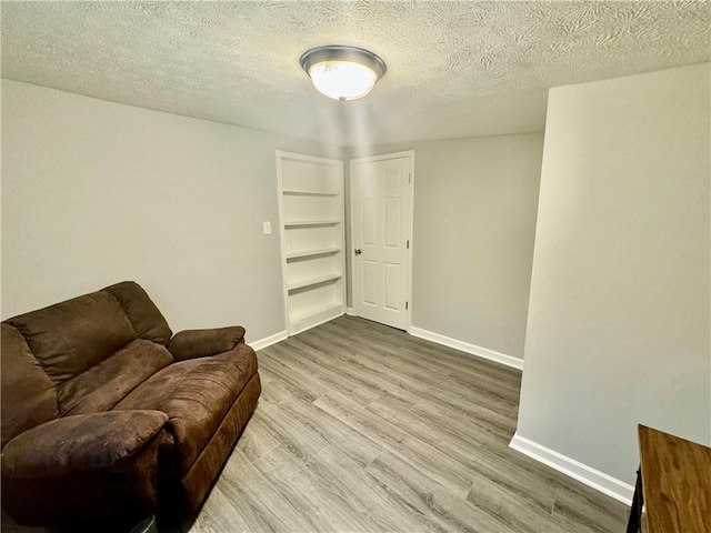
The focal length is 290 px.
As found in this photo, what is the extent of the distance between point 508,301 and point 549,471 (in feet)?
4.66

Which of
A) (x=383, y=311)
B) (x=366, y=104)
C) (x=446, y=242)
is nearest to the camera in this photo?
(x=366, y=104)

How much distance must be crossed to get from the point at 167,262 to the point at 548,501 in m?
2.94

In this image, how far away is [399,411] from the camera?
87.1 inches

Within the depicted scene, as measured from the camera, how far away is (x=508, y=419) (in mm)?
2127

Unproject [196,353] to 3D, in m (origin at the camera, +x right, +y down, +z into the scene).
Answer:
(-1.12, 0.61, 2.08)

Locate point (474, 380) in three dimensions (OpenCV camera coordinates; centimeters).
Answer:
(106, 101, 261)

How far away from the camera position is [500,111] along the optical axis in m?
2.04

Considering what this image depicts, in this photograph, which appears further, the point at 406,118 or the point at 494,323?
the point at 494,323

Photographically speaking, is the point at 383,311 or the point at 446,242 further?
the point at 383,311

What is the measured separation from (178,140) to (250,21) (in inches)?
64.0

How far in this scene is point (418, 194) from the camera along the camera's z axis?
10.7 ft

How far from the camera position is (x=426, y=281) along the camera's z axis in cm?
334

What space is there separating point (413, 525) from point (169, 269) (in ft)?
7.82

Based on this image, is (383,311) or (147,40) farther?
(383,311)

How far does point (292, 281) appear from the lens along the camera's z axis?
11.7 ft

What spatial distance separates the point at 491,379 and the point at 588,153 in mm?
1942

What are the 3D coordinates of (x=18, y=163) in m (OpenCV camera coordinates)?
(-1.91, -0.58, 1.67)

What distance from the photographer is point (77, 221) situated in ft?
6.24

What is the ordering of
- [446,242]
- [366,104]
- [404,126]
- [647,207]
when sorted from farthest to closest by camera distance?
[446,242]
[404,126]
[366,104]
[647,207]

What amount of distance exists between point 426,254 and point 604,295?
73.0 inches

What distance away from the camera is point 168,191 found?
2324 millimetres

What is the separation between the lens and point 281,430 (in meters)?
2.02
